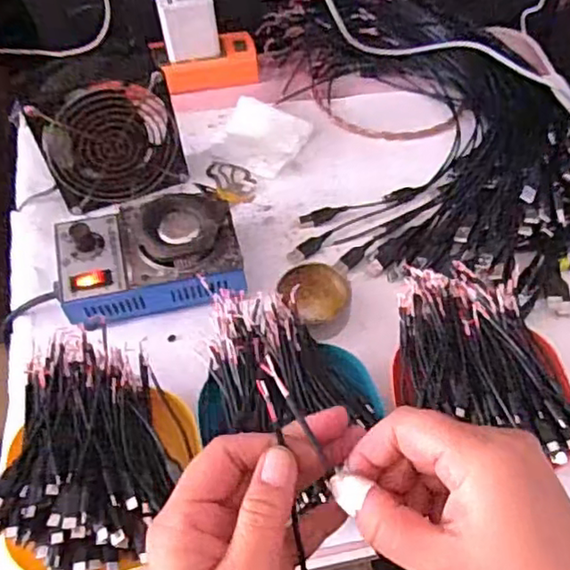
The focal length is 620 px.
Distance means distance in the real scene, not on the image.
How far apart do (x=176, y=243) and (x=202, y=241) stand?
0.022 metres

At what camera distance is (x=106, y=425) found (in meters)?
0.440

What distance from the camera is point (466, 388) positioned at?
0.440 metres

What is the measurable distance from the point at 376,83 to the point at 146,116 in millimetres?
260

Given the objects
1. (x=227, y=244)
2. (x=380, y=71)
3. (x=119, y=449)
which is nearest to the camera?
(x=119, y=449)

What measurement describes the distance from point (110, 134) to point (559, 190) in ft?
1.325

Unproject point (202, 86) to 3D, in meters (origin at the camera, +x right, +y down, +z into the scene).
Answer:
(-0.083, -0.202, 0.734)

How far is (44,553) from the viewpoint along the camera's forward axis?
1.294 ft

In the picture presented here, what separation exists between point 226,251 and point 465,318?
0.208 metres

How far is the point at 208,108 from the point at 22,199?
0.215 meters

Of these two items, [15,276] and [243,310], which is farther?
[15,276]

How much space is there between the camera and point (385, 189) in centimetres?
64.9

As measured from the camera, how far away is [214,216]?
558 millimetres

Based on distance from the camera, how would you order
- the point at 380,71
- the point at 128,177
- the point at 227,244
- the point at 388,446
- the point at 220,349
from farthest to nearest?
1. the point at 380,71
2. the point at 128,177
3. the point at 227,244
4. the point at 220,349
5. the point at 388,446

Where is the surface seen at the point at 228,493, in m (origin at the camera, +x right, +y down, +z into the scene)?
(-0.024, 0.091, 0.259)

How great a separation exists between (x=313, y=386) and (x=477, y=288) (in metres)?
0.156

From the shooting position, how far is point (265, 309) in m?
0.497

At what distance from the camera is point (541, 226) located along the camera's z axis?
54.9 centimetres

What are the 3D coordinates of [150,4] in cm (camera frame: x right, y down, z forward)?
(-12.7, -26.4, 69.6)

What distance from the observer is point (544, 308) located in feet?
1.741

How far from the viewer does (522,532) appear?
209 mm

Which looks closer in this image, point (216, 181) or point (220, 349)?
point (220, 349)
